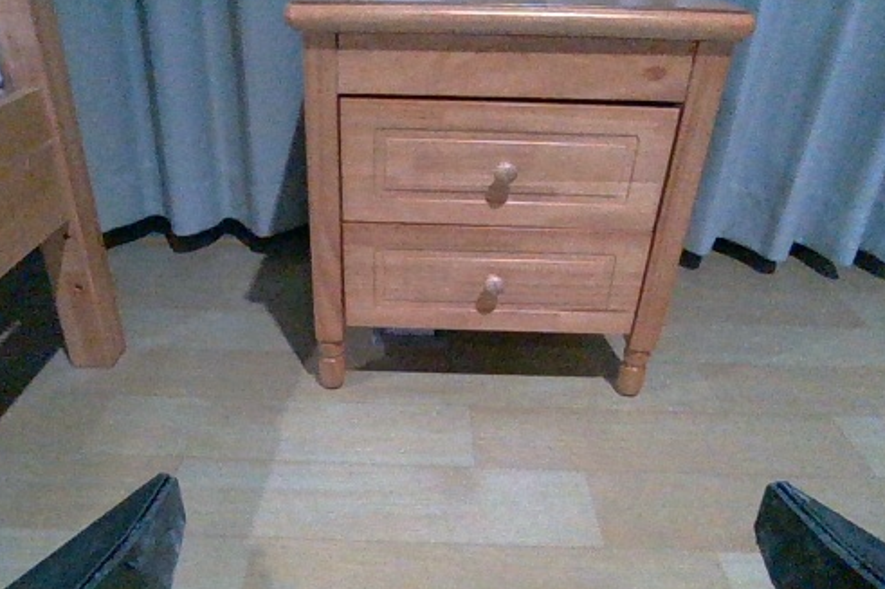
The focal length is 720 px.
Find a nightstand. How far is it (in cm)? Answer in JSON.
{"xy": [509, 128], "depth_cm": 80.3}
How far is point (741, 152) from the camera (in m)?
1.21
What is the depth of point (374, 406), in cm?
97.0
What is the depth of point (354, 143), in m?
0.81
